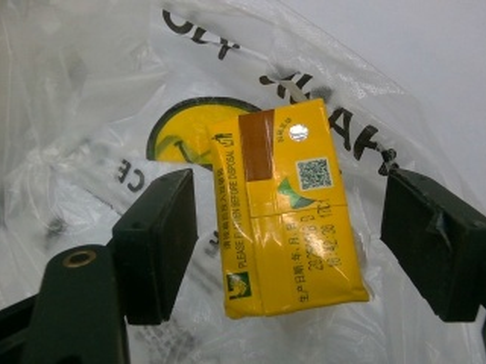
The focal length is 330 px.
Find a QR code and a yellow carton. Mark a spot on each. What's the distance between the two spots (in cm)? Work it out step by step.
QR code: pixel (313, 169), depth ≈ 10.0 cm
Yellow carton: pixel (289, 254), depth ≈ 9.3 cm
Offset across the image ≈ 2.5 cm
Depth offset = 10.0 - 9.3 = 0.7 cm
Total distance = sqrt(offset across the image^2 + depth offset^2) = sqrt(2.5^2 + 0.7^2) = 2.6 cm
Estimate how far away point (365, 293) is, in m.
0.091
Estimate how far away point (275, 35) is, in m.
0.174
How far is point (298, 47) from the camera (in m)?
0.173
